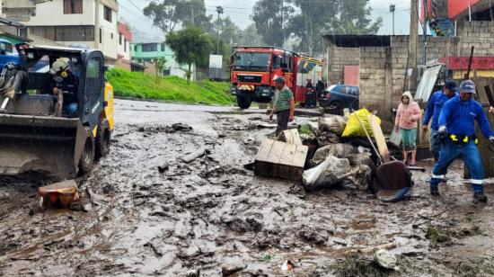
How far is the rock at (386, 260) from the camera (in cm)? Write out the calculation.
Edges: (373, 259), (397, 259)
Physical size ~ 22.8 cm
Size in the image = 397 - 373 = 24 px
Focal length ~ 510 px
Distance = focal length * physical size / size in the image = 510 * 22.8 / 24 = 484.5 cm
